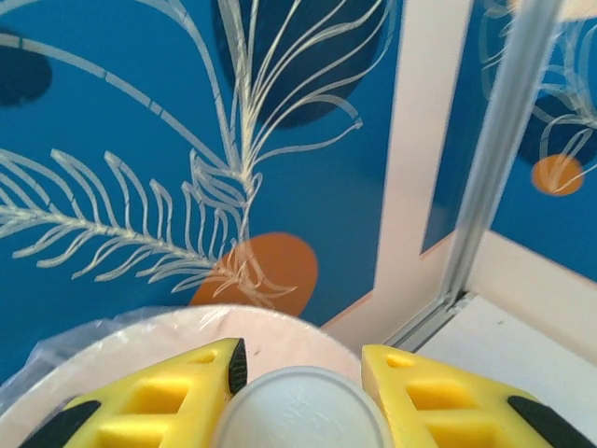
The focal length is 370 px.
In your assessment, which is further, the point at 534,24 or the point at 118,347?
the point at 534,24

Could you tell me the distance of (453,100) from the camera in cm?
43.6

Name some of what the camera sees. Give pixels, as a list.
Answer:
- held bottle (298,415)

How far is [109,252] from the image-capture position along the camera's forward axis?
245mm

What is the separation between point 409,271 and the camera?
57.6 cm

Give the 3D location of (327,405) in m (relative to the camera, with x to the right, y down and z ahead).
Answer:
(0.005, 0.032, 0.063)

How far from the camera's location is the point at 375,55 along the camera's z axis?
320mm

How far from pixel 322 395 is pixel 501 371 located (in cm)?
60.4

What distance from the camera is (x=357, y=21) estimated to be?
0.953 ft

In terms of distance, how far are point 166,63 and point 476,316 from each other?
2.049 ft

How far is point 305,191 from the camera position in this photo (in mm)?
341

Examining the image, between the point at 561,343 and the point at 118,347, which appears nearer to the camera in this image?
the point at 118,347

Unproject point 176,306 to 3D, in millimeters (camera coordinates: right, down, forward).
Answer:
(-100, 68, 298)

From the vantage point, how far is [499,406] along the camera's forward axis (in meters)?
0.061

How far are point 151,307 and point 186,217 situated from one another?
0.079 meters

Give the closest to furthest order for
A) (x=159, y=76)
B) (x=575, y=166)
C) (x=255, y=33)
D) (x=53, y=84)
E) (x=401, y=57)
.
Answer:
(x=53, y=84) → (x=159, y=76) → (x=255, y=33) → (x=401, y=57) → (x=575, y=166)

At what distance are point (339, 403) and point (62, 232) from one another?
220mm

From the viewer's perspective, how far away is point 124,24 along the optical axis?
0.193 metres
